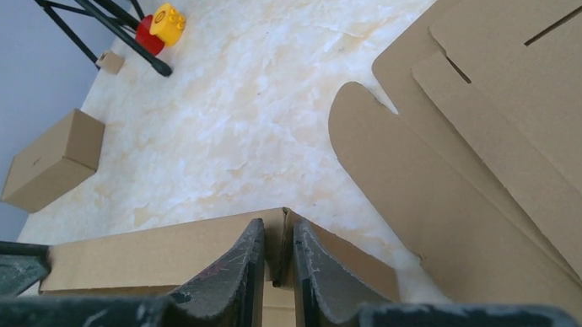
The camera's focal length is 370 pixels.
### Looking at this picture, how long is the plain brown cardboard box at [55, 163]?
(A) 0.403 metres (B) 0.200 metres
B

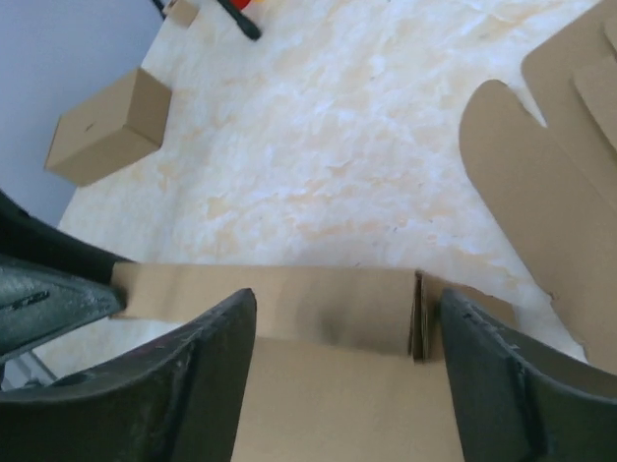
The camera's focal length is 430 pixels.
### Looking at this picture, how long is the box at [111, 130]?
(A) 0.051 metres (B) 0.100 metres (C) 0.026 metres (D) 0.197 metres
D

